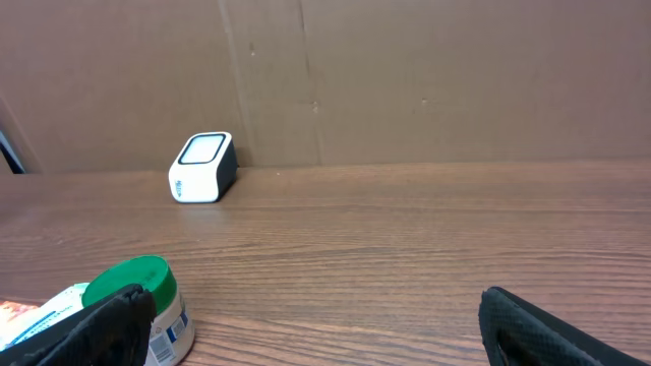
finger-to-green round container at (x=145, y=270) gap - 9.4 inches
